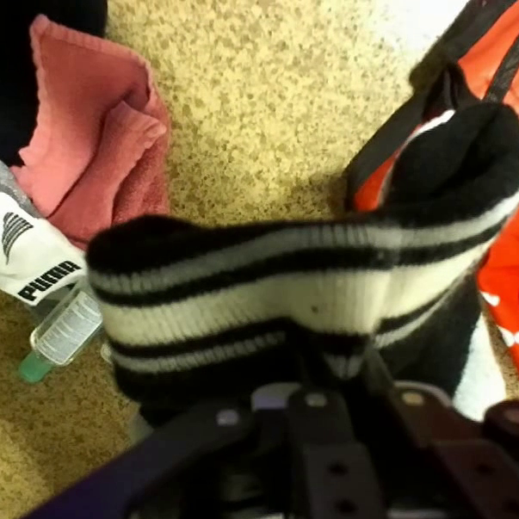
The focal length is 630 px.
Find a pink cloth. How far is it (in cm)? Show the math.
Position in the image: (93, 175)
Endpoints: (82, 247), (109, 41)
Apparent span = sqrt((109 - 82)^2 + (247 - 41)^2) = 208 px
True span: about 14.9 cm
Distance from the camera = focal length * true span / apparent span = 630 * 14.9 / 208 = 45.1 cm
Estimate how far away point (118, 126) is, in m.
0.441
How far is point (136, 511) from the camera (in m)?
0.096
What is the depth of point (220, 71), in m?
0.468
